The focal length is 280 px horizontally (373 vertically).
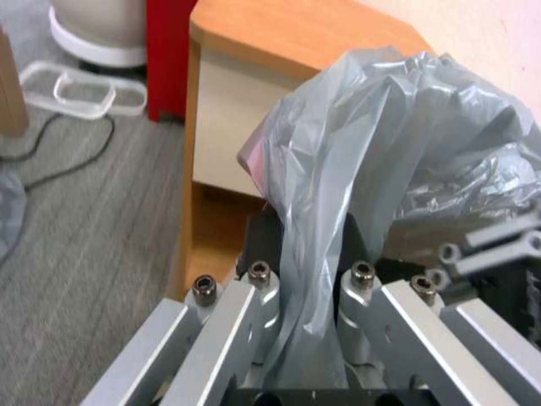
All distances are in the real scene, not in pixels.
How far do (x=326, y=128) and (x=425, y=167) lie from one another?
0.214ft

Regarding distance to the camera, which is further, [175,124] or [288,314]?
[175,124]

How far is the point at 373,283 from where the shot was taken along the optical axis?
0.309 feet

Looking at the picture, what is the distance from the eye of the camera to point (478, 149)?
0.440ft

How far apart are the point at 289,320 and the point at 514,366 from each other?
62mm

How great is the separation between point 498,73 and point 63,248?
1.037 m

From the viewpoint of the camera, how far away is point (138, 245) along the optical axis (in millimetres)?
615

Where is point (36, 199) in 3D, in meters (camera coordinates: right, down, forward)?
(-0.523, -0.004, 0.606)

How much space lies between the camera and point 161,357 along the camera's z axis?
0.072 meters

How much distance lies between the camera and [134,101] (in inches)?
35.06

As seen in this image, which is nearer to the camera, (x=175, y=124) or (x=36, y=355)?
(x=36, y=355)

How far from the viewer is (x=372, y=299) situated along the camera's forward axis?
8.6cm

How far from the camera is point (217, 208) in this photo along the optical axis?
644 mm

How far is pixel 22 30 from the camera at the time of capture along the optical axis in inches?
37.28

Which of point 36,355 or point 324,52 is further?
point 36,355

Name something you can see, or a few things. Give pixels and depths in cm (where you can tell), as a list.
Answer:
- film (337, 168)
- table (293, 34): 32.9 cm

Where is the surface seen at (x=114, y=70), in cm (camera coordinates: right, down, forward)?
(-53.5, -33.8, 93.1)

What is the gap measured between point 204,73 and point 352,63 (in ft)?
0.742
